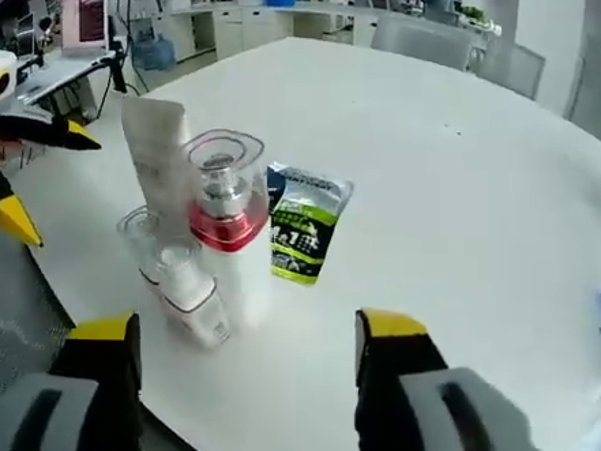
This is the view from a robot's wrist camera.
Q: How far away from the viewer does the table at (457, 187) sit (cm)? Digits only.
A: 36.8
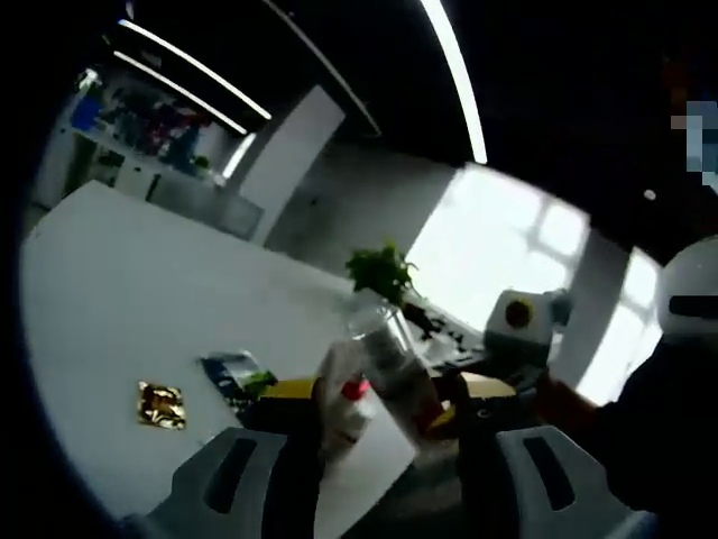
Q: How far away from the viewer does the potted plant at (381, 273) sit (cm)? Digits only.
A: 110.0
